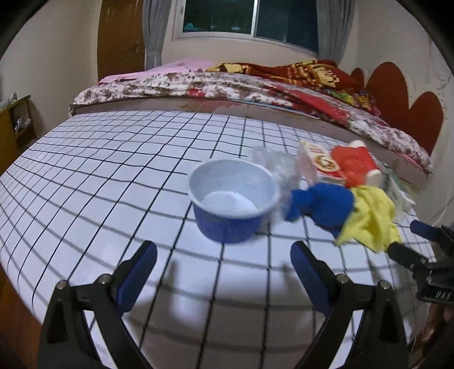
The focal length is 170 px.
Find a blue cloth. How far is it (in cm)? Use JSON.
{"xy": [328, 203], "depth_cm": 16.4}
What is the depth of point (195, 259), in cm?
14.7
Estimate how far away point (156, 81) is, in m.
0.474
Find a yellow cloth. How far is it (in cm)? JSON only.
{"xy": [369, 224], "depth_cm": 15.4}
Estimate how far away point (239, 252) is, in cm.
15.7
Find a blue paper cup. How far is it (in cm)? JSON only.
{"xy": [232, 194], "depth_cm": 20.6}
